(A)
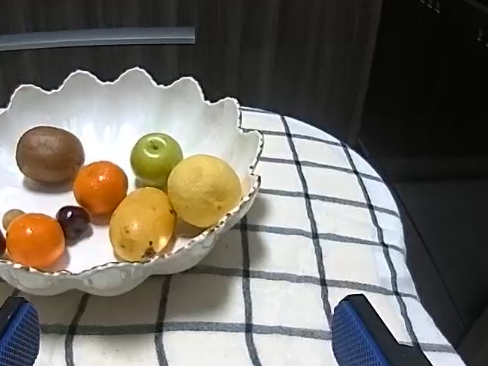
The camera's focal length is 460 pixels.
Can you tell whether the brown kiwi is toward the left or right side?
left
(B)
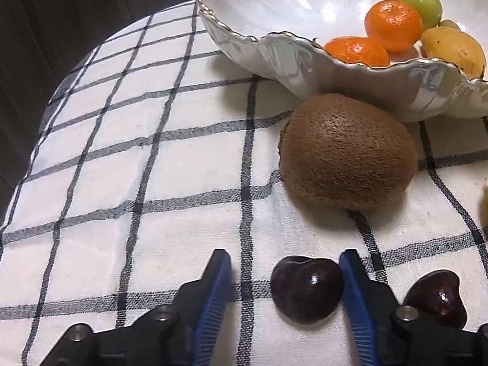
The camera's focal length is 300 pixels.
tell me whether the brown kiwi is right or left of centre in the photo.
right
